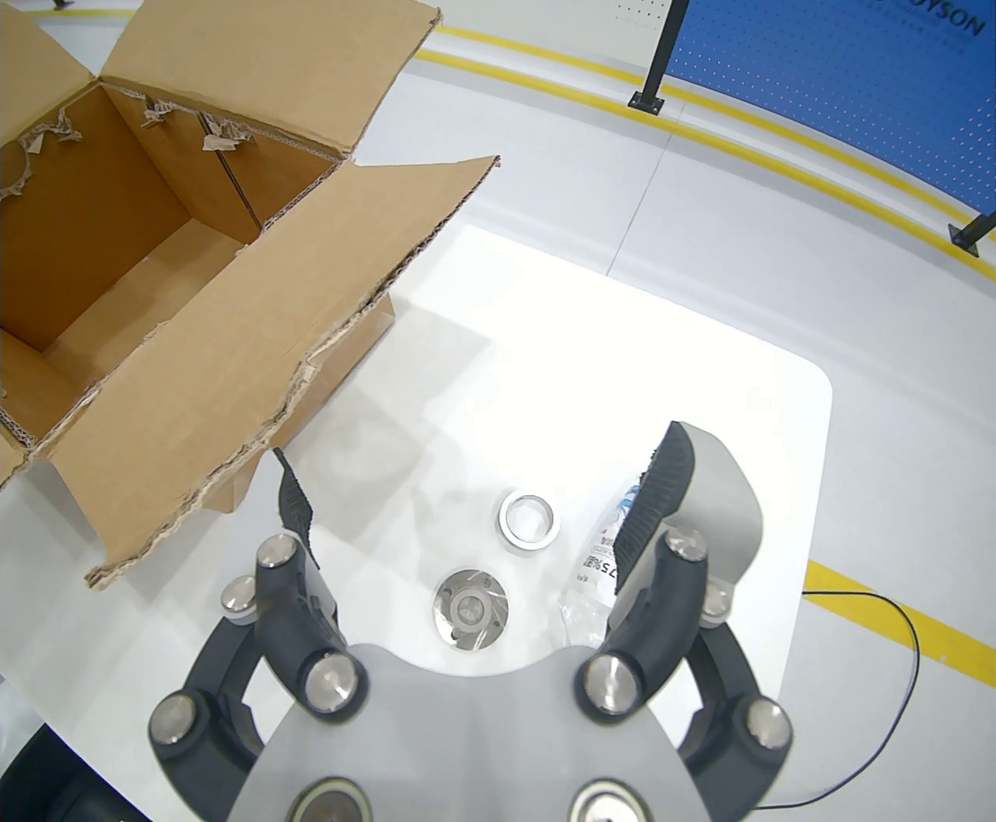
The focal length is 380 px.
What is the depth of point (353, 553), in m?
0.298
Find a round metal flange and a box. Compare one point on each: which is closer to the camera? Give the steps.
Round metal flange: pixel (468, 606), depth ≈ 28.3 cm
Box: pixel (202, 258), depth ≈ 40.6 cm
Compare the depths: 28.3 < 40.6
Closer: round metal flange
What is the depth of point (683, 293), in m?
1.180
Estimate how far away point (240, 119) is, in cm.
24.9
